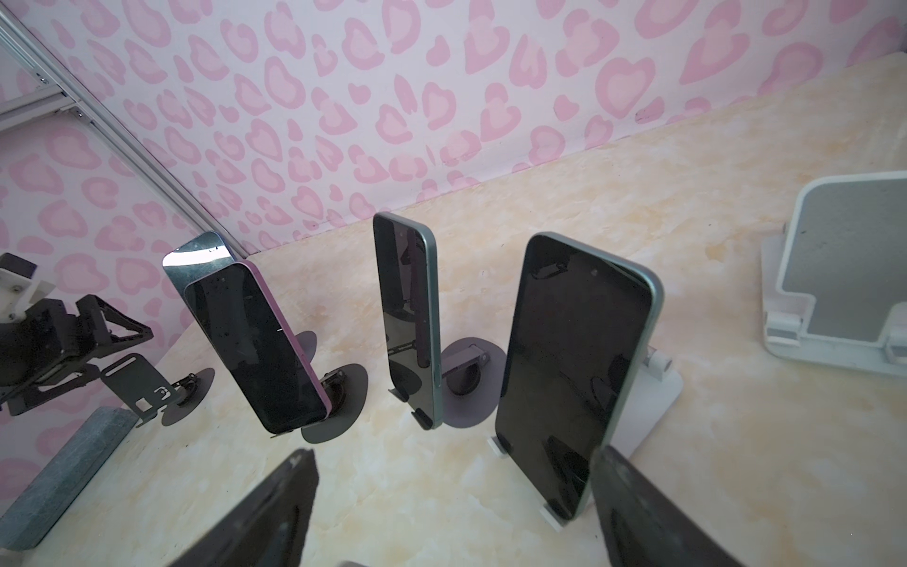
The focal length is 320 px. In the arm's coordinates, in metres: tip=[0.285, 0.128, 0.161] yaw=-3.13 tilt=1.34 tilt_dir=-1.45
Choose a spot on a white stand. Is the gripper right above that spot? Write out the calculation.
White stand: pixel (656, 386)
Going straight down, the gripper lands at: (555, 566)
Error right in the image ≈ 0.093 m
Error up in the image ≈ 0.084 m
Image right, in the arm's axes = (cos(yaw), sin(yaw)) = (cos(-3.13), sin(-3.13)) = (-1.000, -0.012)
Image up, in the arm's axes = (-sin(yaw), cos(yaw)) = (0.012, -1.000)
Move = error right · image right + error up · image up = 0.093 · (-1.000, -0.012) + 0.084 · (0.012, -1.000) = (-0.092, -0.085) m
New position = tip + move = (0.285, 0.128) + (-0.092, -0.085) = (0.193, 0.043) m
Distance to move = √((-0.092)² + (-0.085)²) = 0.125 m
Lined up (within 0.02 m)? 0.125 ≥ 0.02, so no
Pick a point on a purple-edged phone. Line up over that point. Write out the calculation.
Purple-edged phone: pixel (231, 302)
Going straight down, the gripper lands at: (555, 566)
Error right in the image ≈ -0.198 m
Error up in the image ≈ 0.151 m
Image right, in the arm's axes = (cos(yaw), sin(yaw)) = (cos(-3.13), sin(-3.13)) = (-1.000, -0.012)
Image up, in the arm's axes = (-sin(yaw), cos(yaw)) = (0.012, -1.000)
Move = error right · image right + error up · image up = -0.198 · (-1.000, -0.012) + 0.151 · (0.012, -1.000) = (0.200, -0.149) m
New position = tip + move = (0.285, 0.128) + (0.200, -0.149) = (0.485, -0.021) m
Distance to move = √(0.200² + (-0.149)²) = 0.249 m
Already lined up (within 0.02 m)? 0.249 ≥ 0.02, so no
